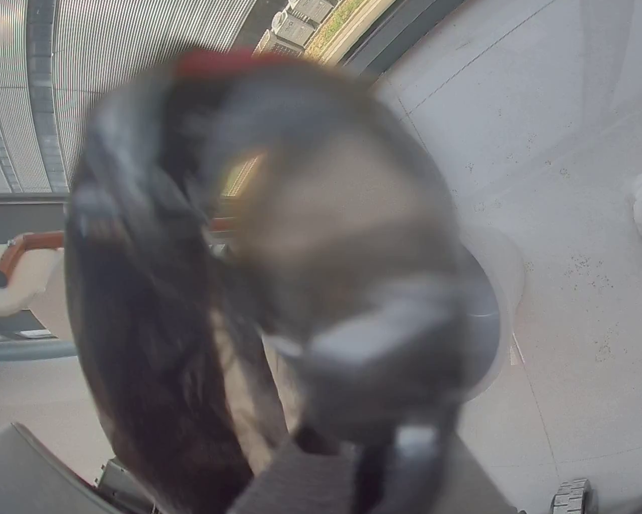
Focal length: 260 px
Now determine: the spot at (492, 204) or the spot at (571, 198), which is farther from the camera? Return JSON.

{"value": "spot at (492, 204)"}

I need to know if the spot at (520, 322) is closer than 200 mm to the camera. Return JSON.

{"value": false}

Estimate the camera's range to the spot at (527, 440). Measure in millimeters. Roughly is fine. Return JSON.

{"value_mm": 354}

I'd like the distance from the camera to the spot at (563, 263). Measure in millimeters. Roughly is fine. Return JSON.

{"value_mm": 295}

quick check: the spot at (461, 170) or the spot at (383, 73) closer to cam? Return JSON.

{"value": "spot at (461, 170)"}

